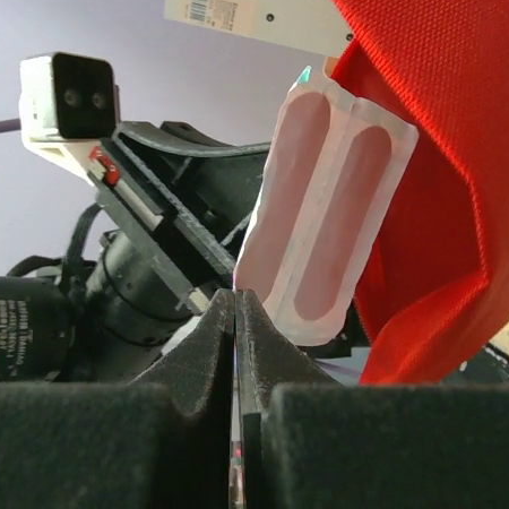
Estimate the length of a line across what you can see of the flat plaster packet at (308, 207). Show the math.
True size ≈ 3.8 cm
Endpoints: (261, 188), (376, 234)
Apparent size = √((376 − 261)² + (234 − 188)²) = 124 px
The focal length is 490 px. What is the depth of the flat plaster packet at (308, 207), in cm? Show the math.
Depth = focal length × true size / apparent size = 490 × 3.8 / 124 = 15.0 cm
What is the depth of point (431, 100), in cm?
10.7
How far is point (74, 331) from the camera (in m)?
0.250
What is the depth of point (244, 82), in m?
0.778
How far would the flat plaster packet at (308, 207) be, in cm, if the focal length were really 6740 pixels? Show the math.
Depth = focal length × true size / apparent size = 6740 × 3.8 / 124 = 206.5 cm
